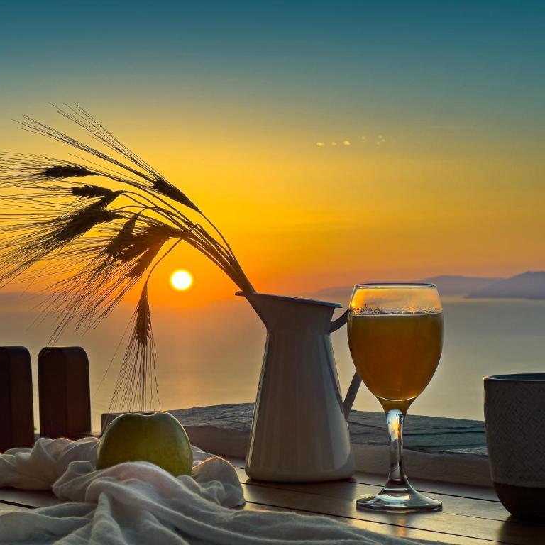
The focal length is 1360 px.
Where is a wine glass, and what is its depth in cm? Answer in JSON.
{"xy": [396, 370], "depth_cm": 112.1}
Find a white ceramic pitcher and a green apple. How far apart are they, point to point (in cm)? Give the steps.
White ceramic pitcher: at (300, 395), depth ≈ 122.4 cm
Green apple: at (146, 443), depth ≈ 114.0 cm
Gap in the image plane ≈ 14.1 cm
Depth gap = 122.4 - 114.0 = 8.4 cm
Total distance = sqrt(gap in the image plane^2 + depth gap^2) = sqrt(14.1^2 + 8.4^2) = 16.4 cm
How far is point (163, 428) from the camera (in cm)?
114.8
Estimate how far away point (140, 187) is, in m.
1.272
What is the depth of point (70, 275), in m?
1.283
